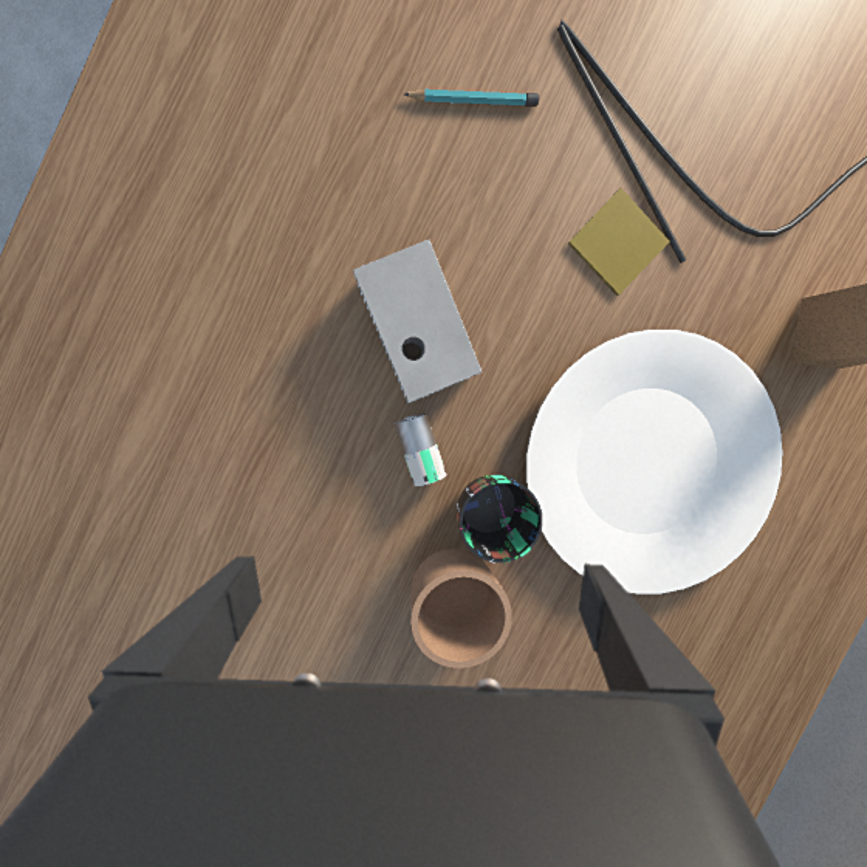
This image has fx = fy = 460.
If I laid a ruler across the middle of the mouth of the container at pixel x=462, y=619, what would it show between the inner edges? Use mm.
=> approximately 62mm
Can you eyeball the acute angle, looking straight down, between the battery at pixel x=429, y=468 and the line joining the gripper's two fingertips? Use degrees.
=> approximately 72°
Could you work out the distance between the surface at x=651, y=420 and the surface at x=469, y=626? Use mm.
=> approximately 222mm
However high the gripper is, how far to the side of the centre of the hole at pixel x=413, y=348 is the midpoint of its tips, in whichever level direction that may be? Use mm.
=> approximately 87mm
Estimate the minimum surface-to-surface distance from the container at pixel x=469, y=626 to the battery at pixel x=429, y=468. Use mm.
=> approximately 59mm
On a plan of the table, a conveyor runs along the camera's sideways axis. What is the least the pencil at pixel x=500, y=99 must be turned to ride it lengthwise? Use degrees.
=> approximately 1°
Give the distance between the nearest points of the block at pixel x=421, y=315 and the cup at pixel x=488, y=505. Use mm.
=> approximately 72mm
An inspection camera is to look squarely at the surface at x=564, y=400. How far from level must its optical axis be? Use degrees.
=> approximately 73°
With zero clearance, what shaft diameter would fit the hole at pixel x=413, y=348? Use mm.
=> approximately 16mm
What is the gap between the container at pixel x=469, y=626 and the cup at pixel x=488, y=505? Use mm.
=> approximately 9mm
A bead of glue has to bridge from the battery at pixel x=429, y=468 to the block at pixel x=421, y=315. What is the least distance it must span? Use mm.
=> approximately 11mm
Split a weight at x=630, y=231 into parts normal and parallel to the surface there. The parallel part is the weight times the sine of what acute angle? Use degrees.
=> approximately 0°
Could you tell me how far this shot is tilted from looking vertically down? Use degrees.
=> approximately 7°
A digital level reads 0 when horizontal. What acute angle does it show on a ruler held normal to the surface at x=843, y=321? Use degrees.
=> approximately 0°
